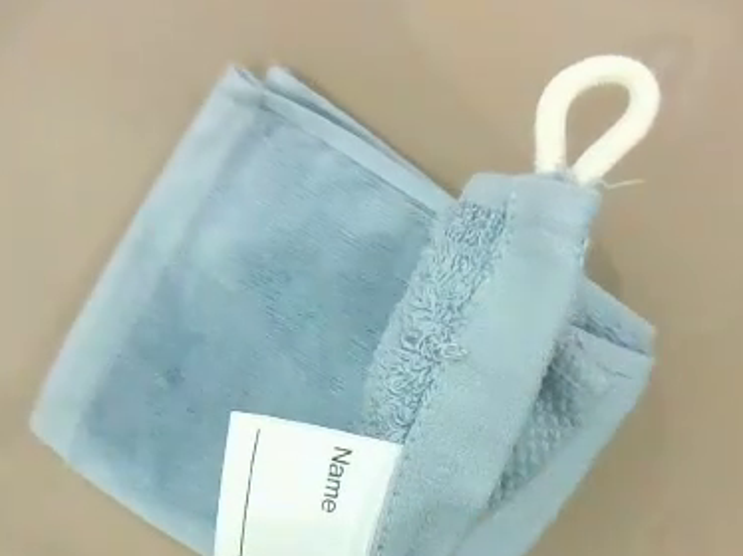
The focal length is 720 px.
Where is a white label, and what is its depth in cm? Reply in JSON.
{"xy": [302, 485], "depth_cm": 12.2}
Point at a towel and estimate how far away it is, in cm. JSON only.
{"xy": [295, 277], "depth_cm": 25.8}
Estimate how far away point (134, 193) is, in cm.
25.4
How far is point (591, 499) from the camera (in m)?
0.272
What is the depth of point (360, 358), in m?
0.262
